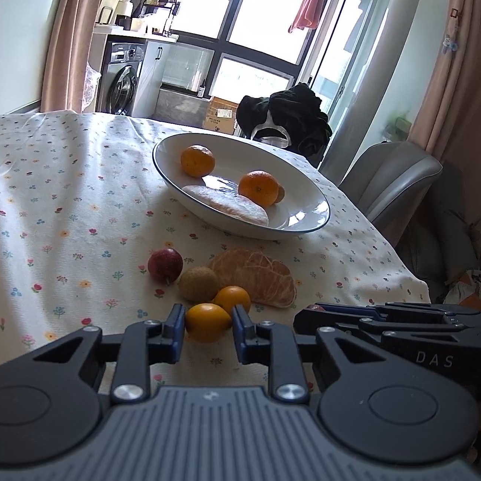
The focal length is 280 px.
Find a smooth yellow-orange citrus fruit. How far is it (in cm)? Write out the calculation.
Pixel: (197, 162)
Edges: (181, 167), (212, 155)
Apparent size = sqrt((212 - 181)^2 + (167 - 155)^2) = 33 px
Real size ≈ 3.8 cm
Depth = focal length * real size / apparent size = 280 * 3.8 / 33 = 32.2 cm
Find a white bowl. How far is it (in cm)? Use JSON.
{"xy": [303, 212], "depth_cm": 31.5}
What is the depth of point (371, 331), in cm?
13.0
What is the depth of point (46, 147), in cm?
30.0
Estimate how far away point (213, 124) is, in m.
2.338
